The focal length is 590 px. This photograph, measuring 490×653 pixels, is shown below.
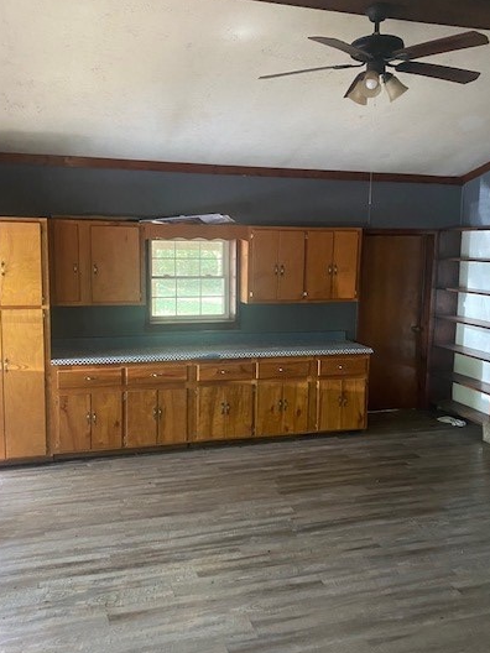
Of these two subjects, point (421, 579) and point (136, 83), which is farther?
point (136, 83)

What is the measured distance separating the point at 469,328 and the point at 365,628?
13.7 ft

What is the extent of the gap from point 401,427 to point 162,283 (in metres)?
2.77

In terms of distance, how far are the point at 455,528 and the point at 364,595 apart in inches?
41.6

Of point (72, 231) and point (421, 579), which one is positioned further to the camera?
point (72, 231)

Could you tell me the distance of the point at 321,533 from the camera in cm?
375

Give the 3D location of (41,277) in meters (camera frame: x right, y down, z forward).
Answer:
(-1.61, -0.38, 4.60)

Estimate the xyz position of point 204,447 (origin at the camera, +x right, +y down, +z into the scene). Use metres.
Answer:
(-0.36, 1.08, 5.26)

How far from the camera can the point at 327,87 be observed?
426 centimetres

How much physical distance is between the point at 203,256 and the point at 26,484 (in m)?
2.60

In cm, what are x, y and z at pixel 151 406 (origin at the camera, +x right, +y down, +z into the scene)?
(-80, 69, 503)

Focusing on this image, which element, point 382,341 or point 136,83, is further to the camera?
point 382,341

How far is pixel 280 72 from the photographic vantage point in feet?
13.1

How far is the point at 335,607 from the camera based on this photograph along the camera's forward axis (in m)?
3.00

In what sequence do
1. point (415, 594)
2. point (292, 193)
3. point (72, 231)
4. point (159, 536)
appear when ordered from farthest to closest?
point (292, 193) → point (72, 231) → point (159, 536) → point (415, 594)

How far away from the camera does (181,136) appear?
4859 millimetres

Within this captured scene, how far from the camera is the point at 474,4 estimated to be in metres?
3.22

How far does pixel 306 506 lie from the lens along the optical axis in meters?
4.12

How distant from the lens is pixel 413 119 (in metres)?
4.90

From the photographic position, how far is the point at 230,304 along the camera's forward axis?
584 cm

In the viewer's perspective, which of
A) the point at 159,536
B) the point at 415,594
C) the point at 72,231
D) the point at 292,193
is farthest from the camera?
the point at 292,193

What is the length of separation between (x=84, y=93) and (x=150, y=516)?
9.64ft

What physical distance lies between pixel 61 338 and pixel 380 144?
3.39 m
